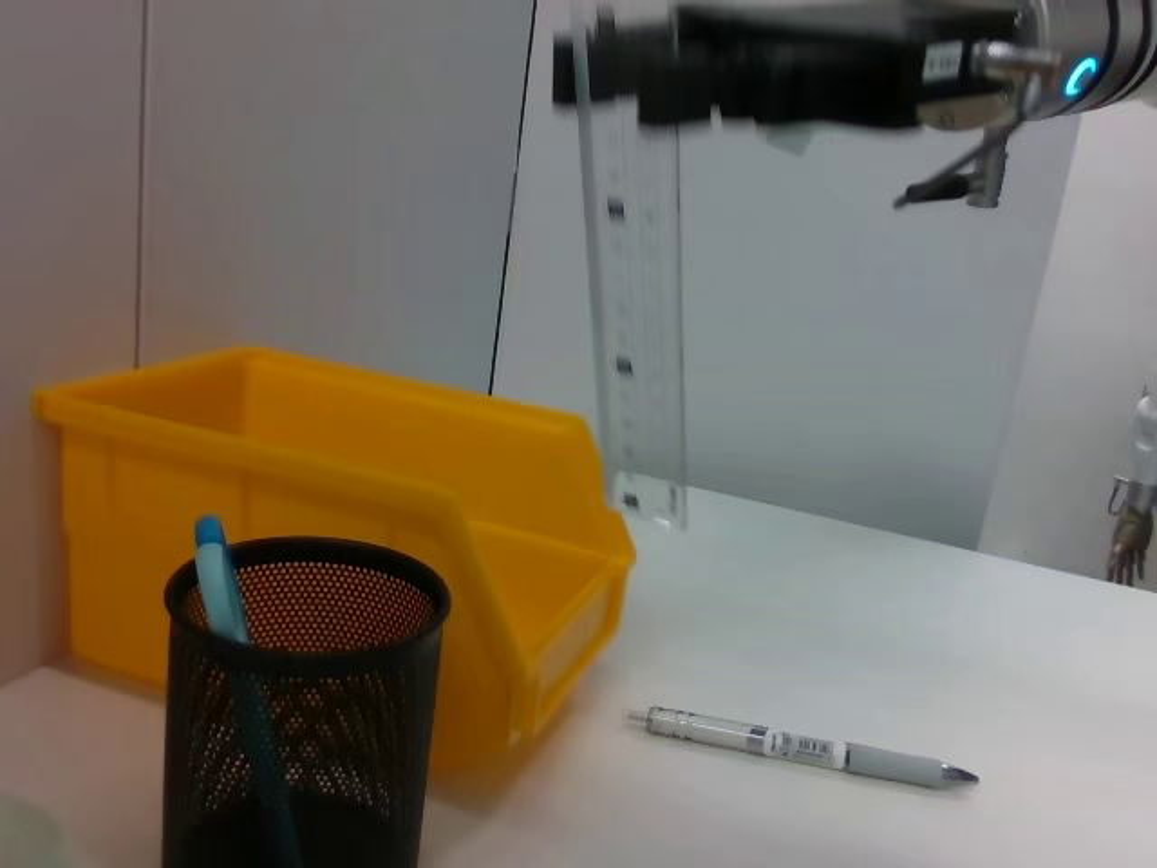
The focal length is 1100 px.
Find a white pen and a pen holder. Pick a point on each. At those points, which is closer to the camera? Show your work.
White pen: pixel (865, 760), depth: about 46.6 cm
Pen holder: pixel (302, 724), depth: about 30.1 cm
Compare the depths: 30.1 < 46.6
Answer: pen holder
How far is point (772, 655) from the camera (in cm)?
57.0
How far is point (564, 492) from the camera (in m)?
0.508
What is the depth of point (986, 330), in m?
0.823
